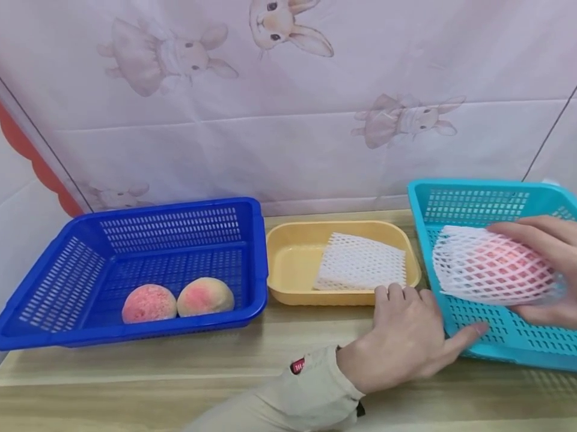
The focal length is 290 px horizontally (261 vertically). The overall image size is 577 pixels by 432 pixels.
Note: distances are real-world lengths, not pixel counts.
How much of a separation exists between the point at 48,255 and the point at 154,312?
0.219 m

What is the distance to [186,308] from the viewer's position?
1.306 feet

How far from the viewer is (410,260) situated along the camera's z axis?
45.4cm

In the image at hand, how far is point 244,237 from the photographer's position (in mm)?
572

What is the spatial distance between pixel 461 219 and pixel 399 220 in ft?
0.379

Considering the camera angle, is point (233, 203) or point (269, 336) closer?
point (269, 336)

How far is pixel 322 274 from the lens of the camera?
463 mm

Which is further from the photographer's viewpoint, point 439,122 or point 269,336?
point 439,122

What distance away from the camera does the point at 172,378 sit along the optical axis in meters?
0.389

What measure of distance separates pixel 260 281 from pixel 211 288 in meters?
0.080

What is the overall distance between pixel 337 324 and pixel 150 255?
1.259 feet

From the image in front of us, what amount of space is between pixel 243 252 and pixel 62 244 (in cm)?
30.5

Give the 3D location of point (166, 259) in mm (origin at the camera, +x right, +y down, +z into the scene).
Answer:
(-240, 94, 561)

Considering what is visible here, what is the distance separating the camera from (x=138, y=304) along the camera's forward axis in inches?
15.68

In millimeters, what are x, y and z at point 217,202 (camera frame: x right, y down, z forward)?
(-134, -27, 540)

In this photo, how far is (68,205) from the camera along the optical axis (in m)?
0.575

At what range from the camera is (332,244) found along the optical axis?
487mm

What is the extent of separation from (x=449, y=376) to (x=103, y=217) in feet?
2.040

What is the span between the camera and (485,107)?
0.511m

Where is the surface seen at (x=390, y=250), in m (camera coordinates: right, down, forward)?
(0.166, 0.063, 0.473)
